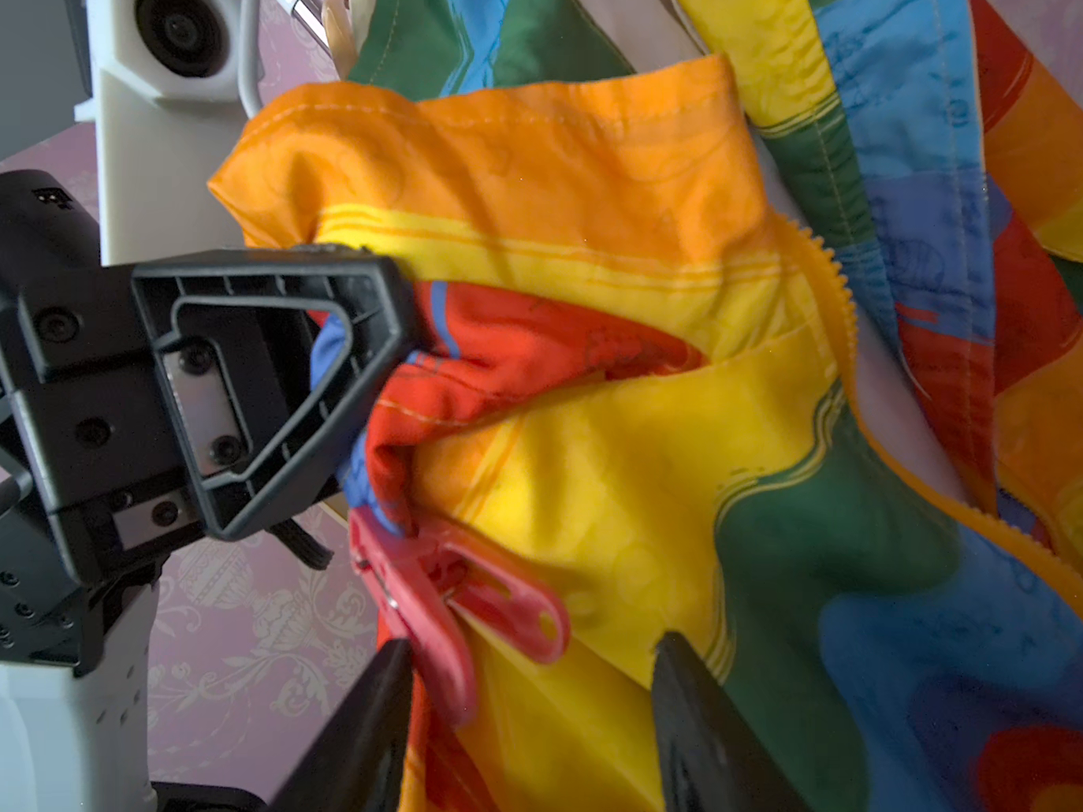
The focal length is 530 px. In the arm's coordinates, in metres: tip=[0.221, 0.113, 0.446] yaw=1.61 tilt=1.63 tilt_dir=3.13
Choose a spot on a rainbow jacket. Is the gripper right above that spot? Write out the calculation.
Rainbow jacket: pixel (586, 404)
Going straight down, the gripper lands at: (529, 664)
Error right in the picture ≈ 0.033 m
Error up in the picture ≈ 0.021 m
Picture right, in the arm's axes = (cos(yaw), sin(yaw)) = (cos(1.61), sin(1.61)) = (-0.039, 0.999)
Picture up, in the arm's axes = (-sin(yaw), cos(yaw)) = (-0.999, -0.039)
Move = error right * picture right + error up * picture up = 0.033 * (-0.039, 0.999) + 0.021 * (-0.999, -0.039) = (-0.022, 0.032) m
Target = tip + move = (0.221, 0.113) + (-0.022, 0.032) = (0.199, 0.145) m
Distance to move = sqrt((-0.022)^2 + 0.032^2) = 0.039 m
Lined up (within 0.02 m)? 0.039 >= 0.02, so no
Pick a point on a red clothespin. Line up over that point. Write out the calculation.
Red clothespin: pixel (463, 594)
Going straight down, the gripper lands at: (529, 664)
Error right in the picture ≈ -0.003 m
Error up in the picture ≈ 0.006 m
Picture right, in the arm's axes = (cos(yaw), sin(yaw)) = (cos(1.61), sin(1.61)) = (-0.039, 0.999)
Picture up, in the arm's axes = (-sin(yaw), cos(yaw)) = (-0.999, -0.039)
Move = error right * picture right + error up * picture up = -0.003 * (-0.039, 0.999) + 0.006 * (-0.999, -0.039) = (-0.006, -0.003) m
Target = tip + move = (0.221, 0.113) + (-0.006, -0.003) = (0.215, 0.110) m
Distance to move = sqrt((-0.006)^2 + (-0.003)^2) = 0.007 m
Lined up before the move (within 0.02 m)? 0.007 < 0.02, so yes
